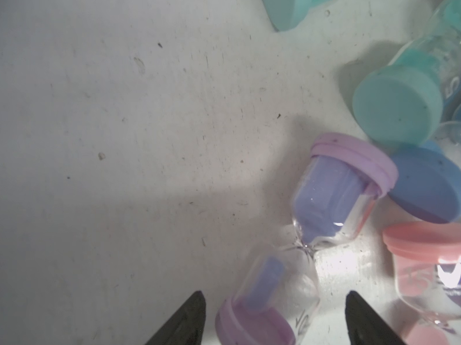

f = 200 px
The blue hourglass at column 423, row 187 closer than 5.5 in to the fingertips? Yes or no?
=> Yes
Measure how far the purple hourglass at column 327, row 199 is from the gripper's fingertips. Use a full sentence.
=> The distance from the fingertips to the purple hourglass at column 327, row 199 is 2 in.
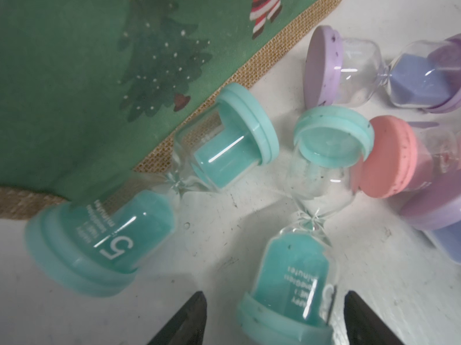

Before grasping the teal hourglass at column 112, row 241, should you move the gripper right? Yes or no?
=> No
